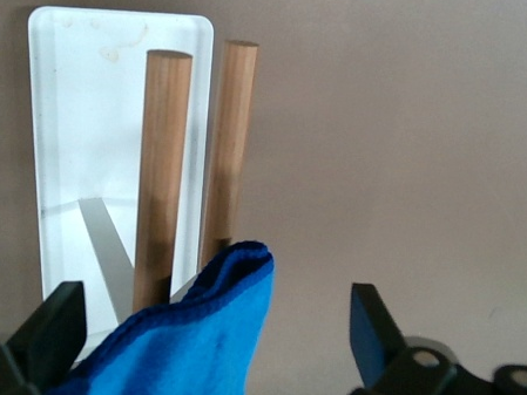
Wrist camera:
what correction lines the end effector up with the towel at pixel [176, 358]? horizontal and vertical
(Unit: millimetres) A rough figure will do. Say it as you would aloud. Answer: Left twelve millimetres, then down six millimetres.
